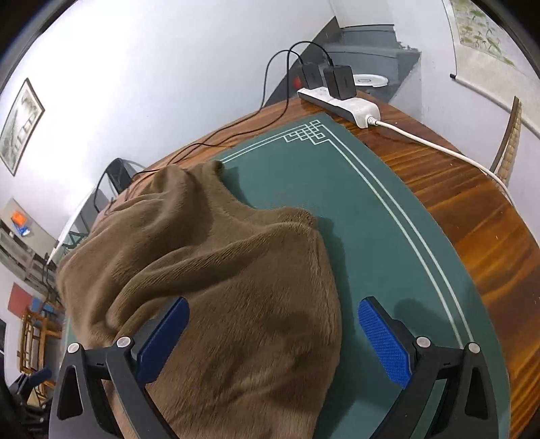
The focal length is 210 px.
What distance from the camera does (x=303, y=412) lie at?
9.7 centimetres

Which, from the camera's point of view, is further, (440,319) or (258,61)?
(258,61)

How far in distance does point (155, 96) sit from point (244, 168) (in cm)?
168.9

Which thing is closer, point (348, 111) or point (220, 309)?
point (220, 309)

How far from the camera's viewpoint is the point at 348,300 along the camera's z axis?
15.8cm

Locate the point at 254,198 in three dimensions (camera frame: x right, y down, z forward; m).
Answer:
(-0.023, -0.053, 0.272)

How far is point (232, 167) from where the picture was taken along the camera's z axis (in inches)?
13.52

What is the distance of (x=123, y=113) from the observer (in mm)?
1230

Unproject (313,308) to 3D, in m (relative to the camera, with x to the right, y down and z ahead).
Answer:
(0.030, 0.051, 0.142)

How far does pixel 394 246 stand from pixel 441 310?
75 mm

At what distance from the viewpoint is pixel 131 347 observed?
6.1cm

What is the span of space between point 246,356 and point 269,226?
107 mm

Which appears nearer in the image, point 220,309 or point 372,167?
point 220,309

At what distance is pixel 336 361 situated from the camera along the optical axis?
12.1 cm

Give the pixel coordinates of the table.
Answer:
(473, 216)

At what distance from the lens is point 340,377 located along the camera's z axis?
0.125 m

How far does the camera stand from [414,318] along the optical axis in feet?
0.417

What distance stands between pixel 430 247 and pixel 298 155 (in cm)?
22.3
